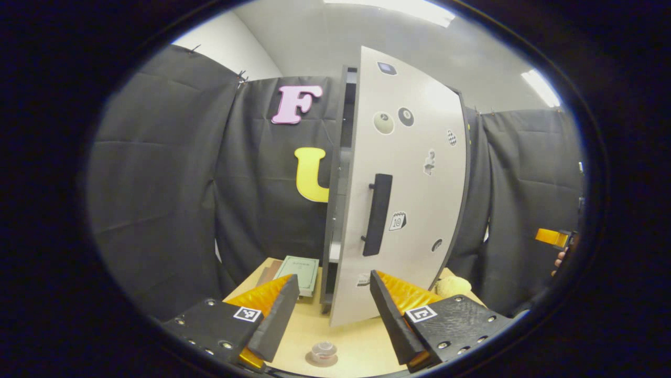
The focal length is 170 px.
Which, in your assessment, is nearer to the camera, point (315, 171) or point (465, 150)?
point (465, 150)

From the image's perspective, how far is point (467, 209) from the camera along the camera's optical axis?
37.40 inches

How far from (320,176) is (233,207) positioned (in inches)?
23.12

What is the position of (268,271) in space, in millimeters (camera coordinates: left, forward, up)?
(322, 688, -443)

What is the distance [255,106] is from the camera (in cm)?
89.7

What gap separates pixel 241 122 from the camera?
34.85 inches

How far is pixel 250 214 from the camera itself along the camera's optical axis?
91.1cm

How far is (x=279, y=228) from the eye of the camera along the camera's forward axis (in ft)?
3.011

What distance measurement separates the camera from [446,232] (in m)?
0.368

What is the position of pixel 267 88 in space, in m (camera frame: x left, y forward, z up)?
(0.473, 0.900, 0.831)

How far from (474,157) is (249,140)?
5.283 ft

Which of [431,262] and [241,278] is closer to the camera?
[431,262]

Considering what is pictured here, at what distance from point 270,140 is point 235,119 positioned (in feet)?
1.115

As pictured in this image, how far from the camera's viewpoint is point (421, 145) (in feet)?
0.946

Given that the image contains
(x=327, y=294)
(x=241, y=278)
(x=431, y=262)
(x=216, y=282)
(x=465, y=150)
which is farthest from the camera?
(x=241, y=278)

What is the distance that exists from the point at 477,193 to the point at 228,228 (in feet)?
5.932

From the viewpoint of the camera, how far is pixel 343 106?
386 mm

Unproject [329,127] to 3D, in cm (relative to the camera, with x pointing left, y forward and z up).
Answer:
(2.6, 91.5, 42.6)

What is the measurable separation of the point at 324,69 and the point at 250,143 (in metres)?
2.109

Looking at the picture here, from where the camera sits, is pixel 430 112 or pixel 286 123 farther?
pixel 286 123

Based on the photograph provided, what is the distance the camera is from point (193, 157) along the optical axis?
667 mm

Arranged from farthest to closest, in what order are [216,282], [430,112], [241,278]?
[241,278], [216,282], [430,112]

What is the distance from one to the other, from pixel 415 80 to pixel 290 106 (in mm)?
860
